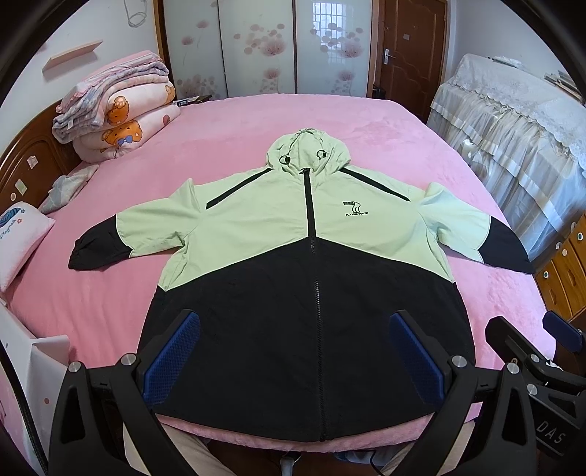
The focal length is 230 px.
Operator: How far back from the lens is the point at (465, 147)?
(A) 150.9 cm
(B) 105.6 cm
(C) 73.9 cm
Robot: (B)
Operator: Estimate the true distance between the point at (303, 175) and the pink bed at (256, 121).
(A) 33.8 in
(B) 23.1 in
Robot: (B)
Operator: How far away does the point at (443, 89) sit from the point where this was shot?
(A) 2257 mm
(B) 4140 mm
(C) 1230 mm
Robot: (C)
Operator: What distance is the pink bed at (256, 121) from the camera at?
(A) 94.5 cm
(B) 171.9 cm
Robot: (A)
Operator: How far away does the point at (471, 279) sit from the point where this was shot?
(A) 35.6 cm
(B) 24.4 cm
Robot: (A)
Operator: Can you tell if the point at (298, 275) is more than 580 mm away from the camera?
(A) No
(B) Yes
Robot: (A)
